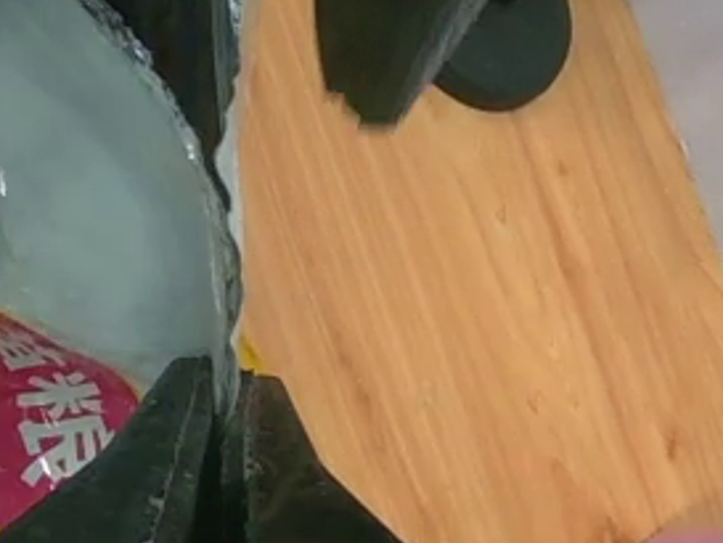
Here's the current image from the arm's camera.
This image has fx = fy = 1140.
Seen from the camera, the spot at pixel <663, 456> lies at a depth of fifty-eight centimetres.
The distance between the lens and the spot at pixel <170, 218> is thirteen centimetres.
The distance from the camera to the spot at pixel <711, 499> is sixty centimetres.
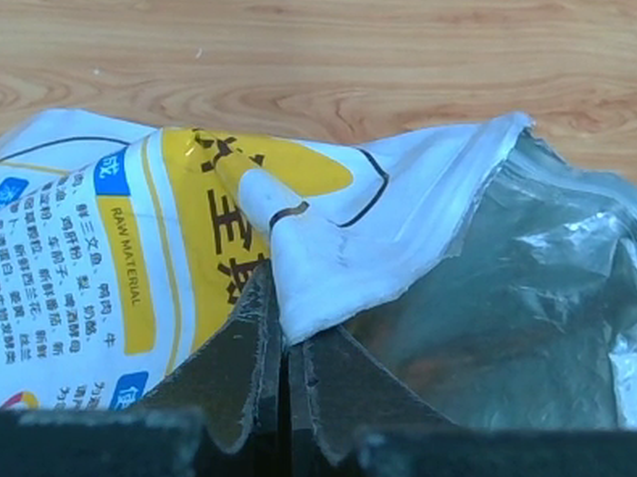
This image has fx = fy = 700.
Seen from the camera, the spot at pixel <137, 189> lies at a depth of seventeen centimetres.
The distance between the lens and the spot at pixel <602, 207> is twenty centimetres.
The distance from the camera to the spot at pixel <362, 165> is seventeen centimetres.
